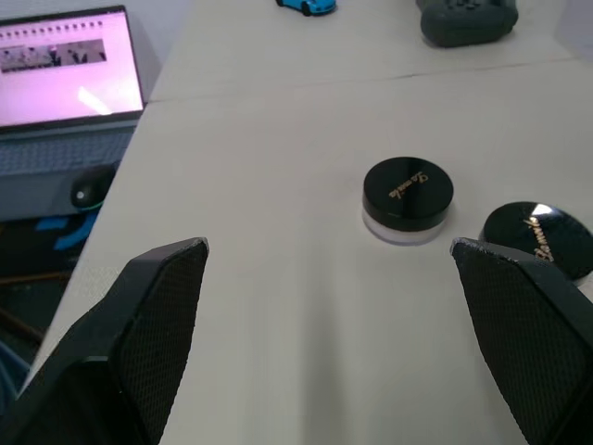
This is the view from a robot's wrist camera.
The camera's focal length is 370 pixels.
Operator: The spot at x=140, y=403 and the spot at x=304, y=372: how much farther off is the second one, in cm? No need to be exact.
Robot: My estimate is 11 centimeters.
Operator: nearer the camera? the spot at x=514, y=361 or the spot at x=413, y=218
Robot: The spot at x=514, y=361 is closest.
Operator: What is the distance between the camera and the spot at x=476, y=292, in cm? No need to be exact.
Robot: Looks like 9 centimeters.
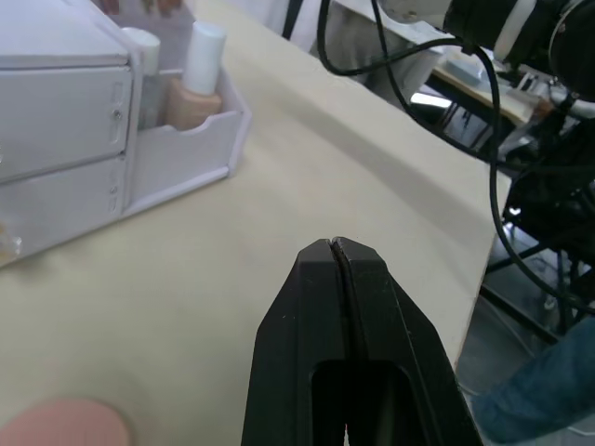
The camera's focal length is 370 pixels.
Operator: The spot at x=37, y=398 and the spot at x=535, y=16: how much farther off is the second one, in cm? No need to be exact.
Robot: My estimate is 8 centimeters.
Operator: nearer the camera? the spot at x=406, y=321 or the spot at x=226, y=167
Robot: The spot at x=406, y=321 is closest.
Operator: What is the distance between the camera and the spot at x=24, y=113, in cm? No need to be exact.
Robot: Looks like 16 centimeters.
